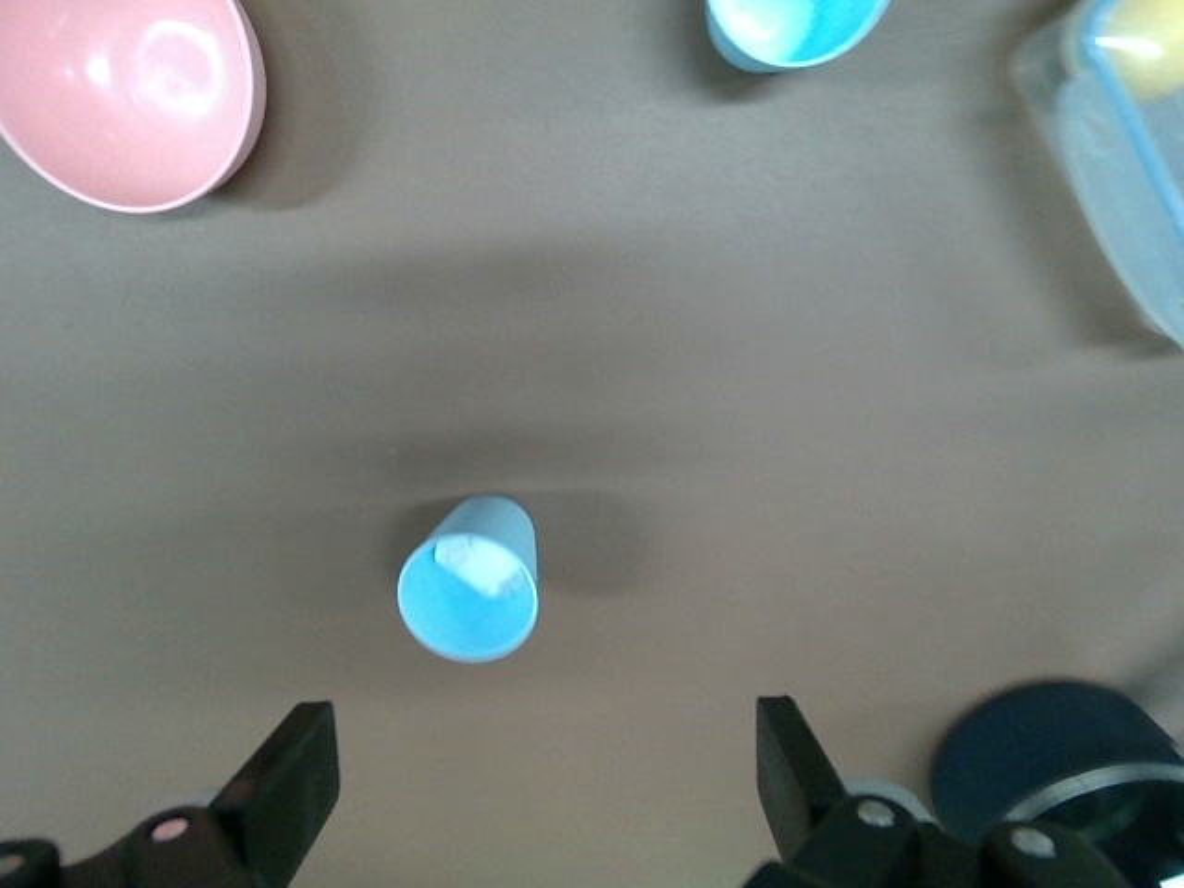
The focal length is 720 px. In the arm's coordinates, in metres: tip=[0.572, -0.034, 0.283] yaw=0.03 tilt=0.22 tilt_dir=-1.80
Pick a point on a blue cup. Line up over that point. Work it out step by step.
Blue cup: pixel (470, 581)
Going straight down, the gripper lands at: (599, 396)
Offset right in the picture ≈ -0.080 m
Offset up in the picture ≈ -0.114 m
Picture right, in the arm's axes = (cos(yaw), sin(yaw)) = (cos(0.03), sin(0.03)) = (1.000, 0.030)
Picture up, in the arm's axes = (-sin(yaw), cos(yaw)) = (-0.030, 1.000)
Move = offset right × picture right + offset up × picture up = -0.080 × (1.000, 0.030) + (-0.114) × (-0.030, 1.000) = (-0.077, -0.116) m
Target = tip + move = (0.572, -0.034) + (-0.077, -0.116) = (0.495, -0.150) m
Length of the move = √((-0.077)² + (-0.116)²) = 0.139 m
Already lined up (within 0.02 m)? 0.139 ≥ 0.02, so no
